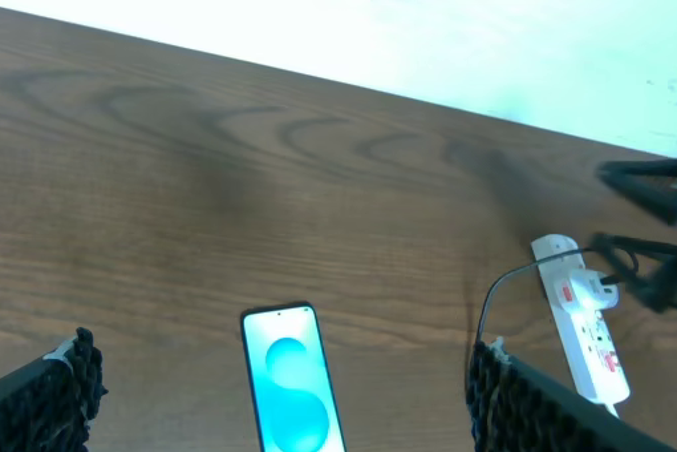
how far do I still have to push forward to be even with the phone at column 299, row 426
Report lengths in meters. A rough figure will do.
0.19 meters.

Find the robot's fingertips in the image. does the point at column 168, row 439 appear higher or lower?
Lower.

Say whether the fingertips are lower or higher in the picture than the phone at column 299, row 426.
Higher.

